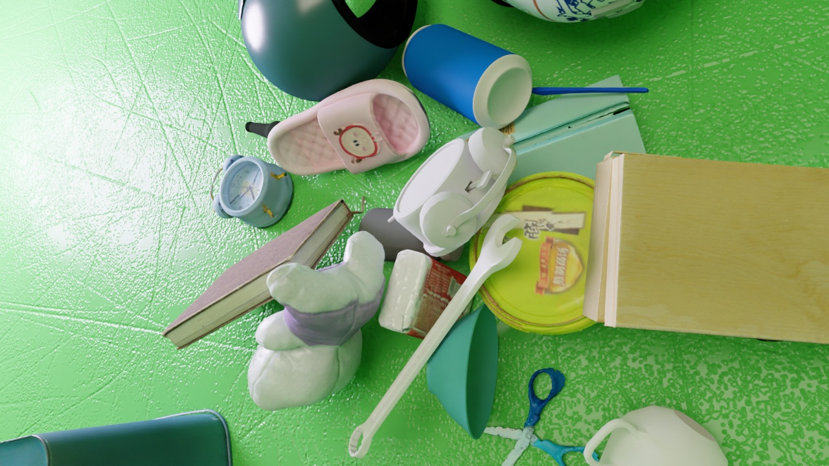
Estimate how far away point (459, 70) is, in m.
0.605
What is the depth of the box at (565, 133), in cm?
61.8
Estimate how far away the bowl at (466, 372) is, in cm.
54.9
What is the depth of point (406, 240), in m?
0.617
